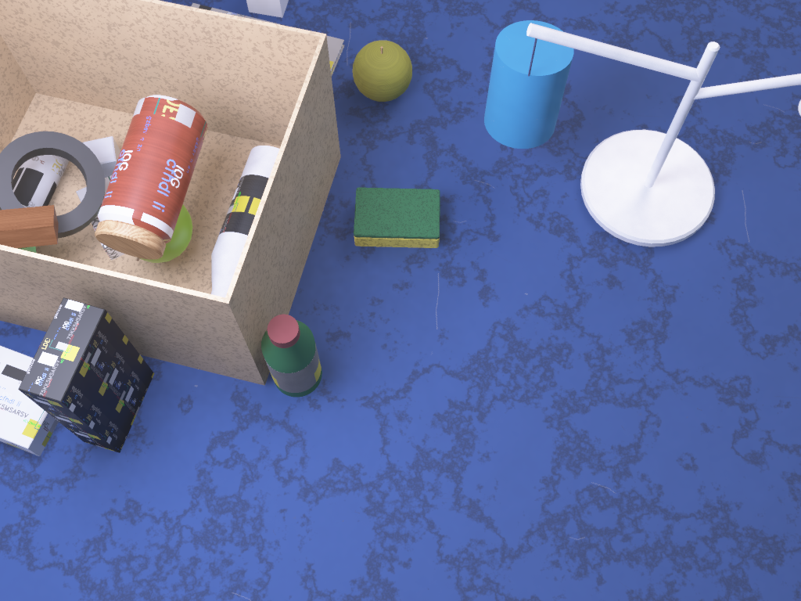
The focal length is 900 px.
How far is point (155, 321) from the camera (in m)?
0.864
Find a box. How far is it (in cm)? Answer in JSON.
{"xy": [88, 376], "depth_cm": 81.8}
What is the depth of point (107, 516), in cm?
91.4
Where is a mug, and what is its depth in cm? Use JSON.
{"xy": [521, 95], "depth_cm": 91.4}
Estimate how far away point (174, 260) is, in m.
1.028
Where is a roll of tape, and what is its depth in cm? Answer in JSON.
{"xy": [63, 149], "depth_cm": 97.0}
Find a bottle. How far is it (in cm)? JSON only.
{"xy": [292, 356], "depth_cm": 87.3}
